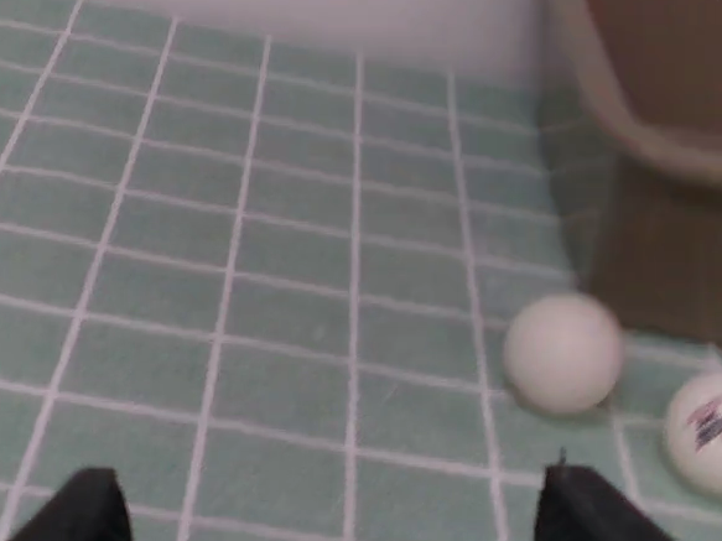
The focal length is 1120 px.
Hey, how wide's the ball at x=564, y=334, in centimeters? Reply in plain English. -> The ball at x=564, y=334 is approximately 4.0cm in width.
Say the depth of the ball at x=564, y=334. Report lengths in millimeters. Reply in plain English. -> The range from the camera to the ball at x=564, y=334 is 379mm.
